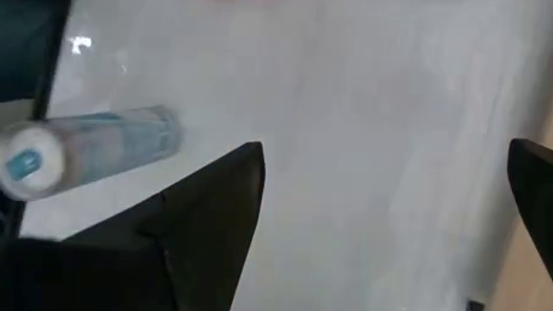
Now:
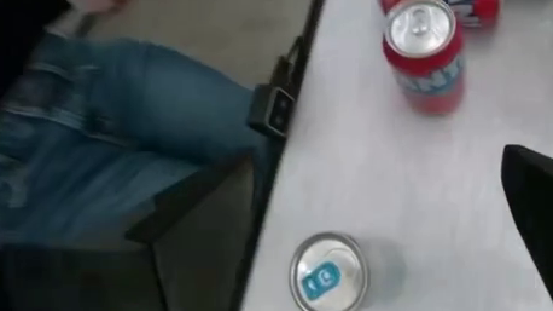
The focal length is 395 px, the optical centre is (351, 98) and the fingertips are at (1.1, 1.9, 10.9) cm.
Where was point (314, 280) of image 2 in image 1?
[17, 164]
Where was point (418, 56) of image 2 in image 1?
out of view
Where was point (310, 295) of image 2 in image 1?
[14, 176]
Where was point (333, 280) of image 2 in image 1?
[36, 163]
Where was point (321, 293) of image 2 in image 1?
[26, 174]
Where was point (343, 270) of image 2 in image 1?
[47, 155]
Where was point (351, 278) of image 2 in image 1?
[54, 162]
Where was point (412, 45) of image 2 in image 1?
out of view
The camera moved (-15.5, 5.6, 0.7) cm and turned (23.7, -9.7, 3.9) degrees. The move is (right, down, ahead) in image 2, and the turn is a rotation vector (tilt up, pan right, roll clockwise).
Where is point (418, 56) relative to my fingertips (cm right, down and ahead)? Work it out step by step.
In image 1: out of view, so can't triangulate
Depth by eye ≈ 29.3 cm
Right of the camera = (x - centre x) * depth / focal length = (418 - 351) * 29.3 / 395 = 5.0 cm
Down from the camera = (y - centre y) * depth / focal length = (56 - 98) * 29.3 / 395 = -3.1 cm
From the fingertips = (right, down, depth) - fingertips = (5.0, -3.1, 29.3) - (1.1, 1.9, 10.9) = (3.9, -5.0, 18.4) cm
Is that point where the fingertips would close? no
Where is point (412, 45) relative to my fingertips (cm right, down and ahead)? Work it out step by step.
In image 1: out of view, so can't triangulate
Depth by eye ≈ 29.7 cm
Right of the camera = (x - centre x) * depth / focal length = (412 - 351) * 29.7 / 395 = 4.6 cm
Down from the camera = (y - centre y) * depth / focal length = (45 - 98) * 29.7 / 395 = -4.0 cm
From the fingertips = (right, down, depth) - fingertips = (4.6, -4.0, 29.7) - (1.1, 1.9, 10.9) = (3.5, -5.9, 18.8) cm
Is that point where the fingertips would close? no
